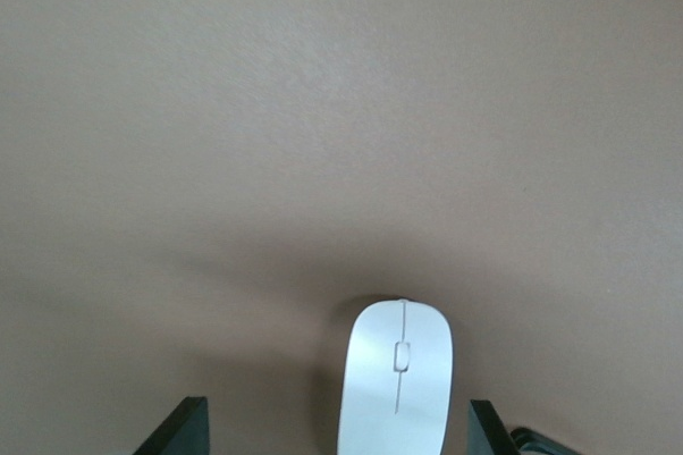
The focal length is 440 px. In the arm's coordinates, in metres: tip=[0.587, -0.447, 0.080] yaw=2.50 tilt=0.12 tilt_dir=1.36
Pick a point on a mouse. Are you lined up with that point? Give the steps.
Mouse: at (396, 392)
Where the gripper would land: (340, 321)
Offset right in the picture ≈ 0.029 m
Offset up in the picture ≈ -0.031 m
Picture right, in the arm's axes = (cos(yaw), sin(yaw)) = (cos(2.50), sin(2.50)) = (-0.801, 0.598)
Picture up, in the arm's axes = (-sin(yaw), cos(yaw)) = (-0.598, -0.801)
Move = offset right * picture right + offset up * picture up = 0.029 * (-0.801, 0.598) + (-0.031) * (-0.598, -0.801) = (-0.005, 0.042) m
Goal = tip + move = (0.587, -0.447) + (-0.005, 0.042) = (0.582, -0.405) m
Length of the move = sqrt((-0.005)^2 + 0.042^2) = 0.042 m
Lined up (within 0.02 m)? 0.042 >= 0.02, so no
